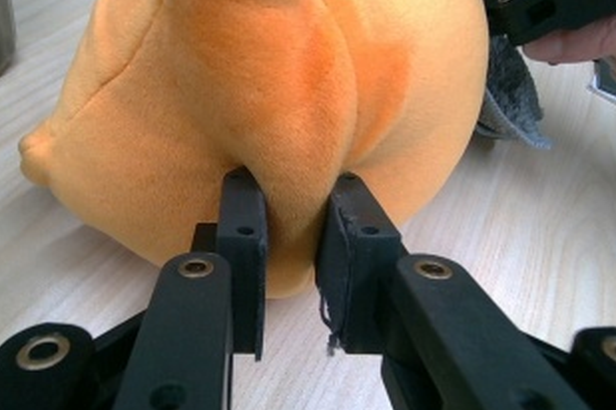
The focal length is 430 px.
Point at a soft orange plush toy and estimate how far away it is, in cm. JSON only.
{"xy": [282, 56], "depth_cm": 8.6}
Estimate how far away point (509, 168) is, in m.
0.226
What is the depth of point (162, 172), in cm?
10.7
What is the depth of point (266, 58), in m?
0.084
